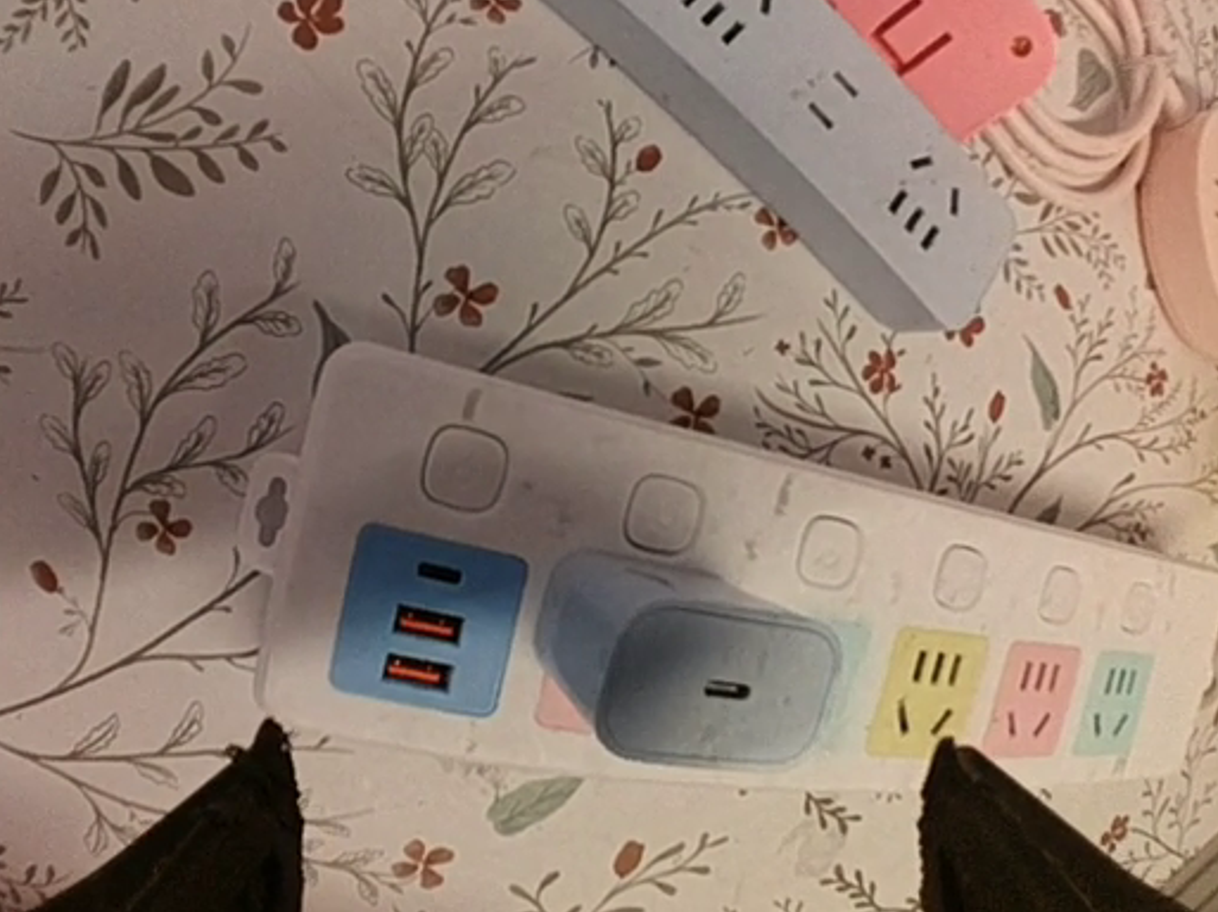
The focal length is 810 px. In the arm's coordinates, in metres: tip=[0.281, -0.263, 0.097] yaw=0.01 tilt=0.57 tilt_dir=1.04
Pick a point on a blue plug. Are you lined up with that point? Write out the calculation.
Blue plug: pixel (708, 687)
Where the gripper would land: (511, 661)
Gap right in the picture ≈ 0.023 m
Gap up in the picture ≈ 0.006 m, ignoring height (the point only appears below the landing spot because of the viewpoint)
Picture right, in the arm's axes = (cos(yaw), sin(yaw)) = (cos(0.01), sin(0.01)) = (1.000, 0.010)
Picture up, in the arm's axes = (-sin(yaw), cos(yaw)) = (-0.010, 1.000)
Move = gap right * picture right + gap up * picture up = 0.023 * (1.000, 0.010) + 0.006 * (-0.010, 1.000) = (0.023, 0.006) m
Goal = tip + move = (0.281, -0.263) + (0.023, 0.006) = (0.304, -0.257) m
Length of the move = sqrt(0.023^2 + 0.006^2) = 0.024 m
Lined up (within 0.02 m)? 0.024 >= 0.02, so no
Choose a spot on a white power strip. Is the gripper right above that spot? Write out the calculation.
White power strip: pixel (806, 537)
Where the gripper would land: (511, 661)
Gap right in the picture ≈ 0.065 m
Gap up in the picture ≈ 0.021 m
Picture right, in the arm's axes = (cos(yaw), sin(yaw)) = (cos(0.01), sin(0.01)) = (1.000, 0.010)
Picture up, in the arm's axes = (-sin(yaw), cos(yaw)) = (-0.010, 1.000)
Move = gap right * picture right + gap up * picture up = 0.065 * (1.000, 0.010) + 0.021 * (-0.010, 1.000) = (0.065, 0.022) m
Goal = tip + move = (0.281, -0.263) + (0.065, 0.022) = (0.346, -0.241) m
Length of the move = sqrt(0.065^2 + 0.022^2) = 0.069 m
Lined up (within 0.02 m)? 0.069 >= 0.02, so no
